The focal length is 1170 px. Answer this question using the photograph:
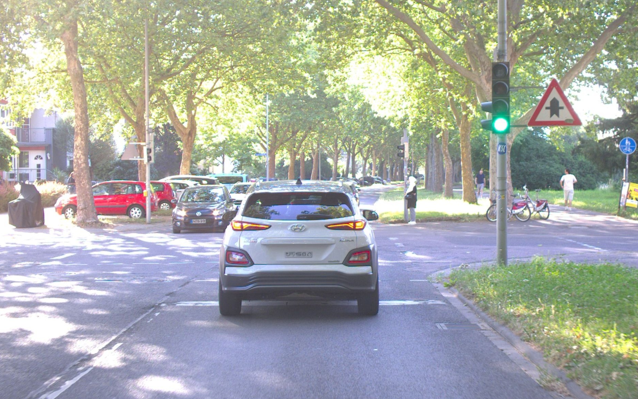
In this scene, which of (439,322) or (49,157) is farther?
(49,157)

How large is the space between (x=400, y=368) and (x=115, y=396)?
2.51 metres

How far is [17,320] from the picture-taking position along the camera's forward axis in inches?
521

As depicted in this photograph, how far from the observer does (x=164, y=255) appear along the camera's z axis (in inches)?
976

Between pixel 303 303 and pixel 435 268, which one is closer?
pixel 303 303

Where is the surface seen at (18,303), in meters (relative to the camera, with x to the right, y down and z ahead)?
(-3.84, 1.33, 15.01)

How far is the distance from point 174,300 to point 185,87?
41.8 m

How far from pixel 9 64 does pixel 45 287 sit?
21200 millimetres

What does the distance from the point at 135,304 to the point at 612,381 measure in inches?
315

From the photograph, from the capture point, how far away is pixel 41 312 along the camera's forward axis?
13.9m

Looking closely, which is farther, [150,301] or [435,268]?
[435,268]

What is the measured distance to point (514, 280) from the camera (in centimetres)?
1504

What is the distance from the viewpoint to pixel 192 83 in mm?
56402

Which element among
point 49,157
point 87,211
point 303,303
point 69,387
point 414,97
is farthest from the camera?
point 49,157

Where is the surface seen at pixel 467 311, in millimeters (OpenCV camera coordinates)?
(1769, 1330, 13992)

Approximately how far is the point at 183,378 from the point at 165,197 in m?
36.9

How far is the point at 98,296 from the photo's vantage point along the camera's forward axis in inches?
629

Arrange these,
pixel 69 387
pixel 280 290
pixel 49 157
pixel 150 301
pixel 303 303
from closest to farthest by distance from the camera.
1. pixel 69 387
2. pixel 280 290
3. pixel 303 303
4. pixel 150 301
5. pixel 49 157

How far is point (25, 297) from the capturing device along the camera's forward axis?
52.3 feet

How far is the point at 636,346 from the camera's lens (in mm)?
9484

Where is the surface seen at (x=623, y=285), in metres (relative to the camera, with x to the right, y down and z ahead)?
(3.63, 1.02, 13.98)

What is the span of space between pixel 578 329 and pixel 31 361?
4.86 m

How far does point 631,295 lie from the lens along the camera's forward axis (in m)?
13.1
